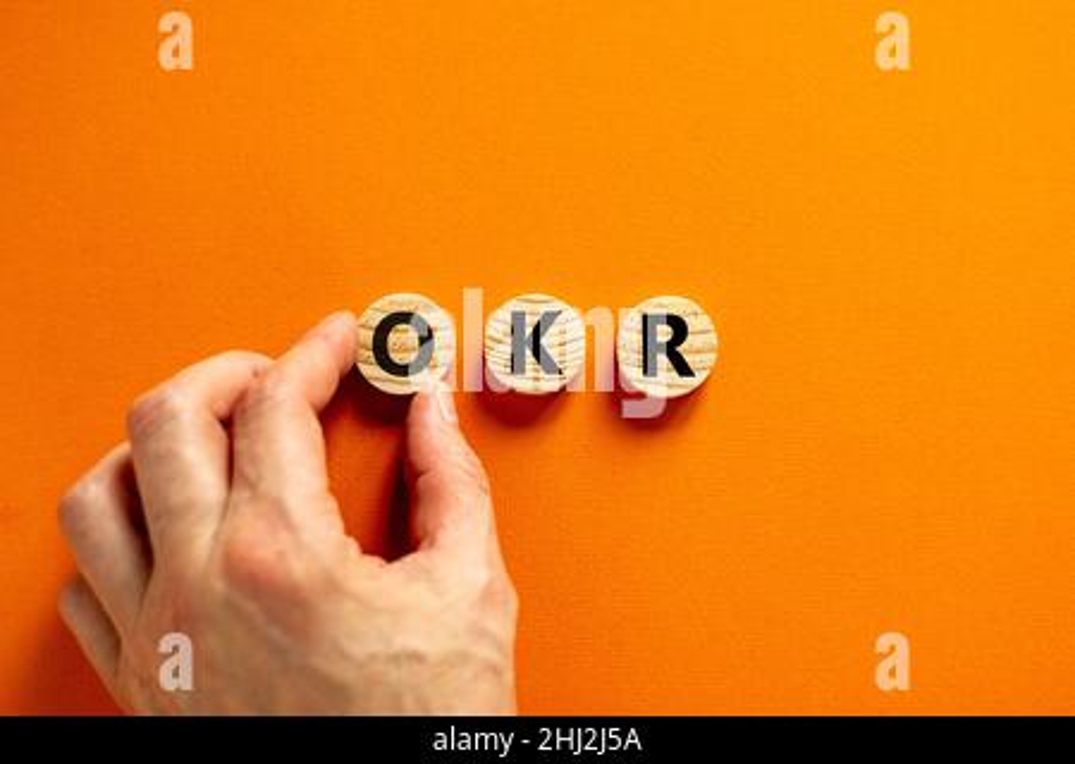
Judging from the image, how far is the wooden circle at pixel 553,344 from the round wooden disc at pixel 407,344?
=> Close to 1.7 inches.
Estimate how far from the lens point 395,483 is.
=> The depth is 18.0 inches.
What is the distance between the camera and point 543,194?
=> About 18.2 inches from the camera.
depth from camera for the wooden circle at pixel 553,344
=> It's 17.7 inches away.
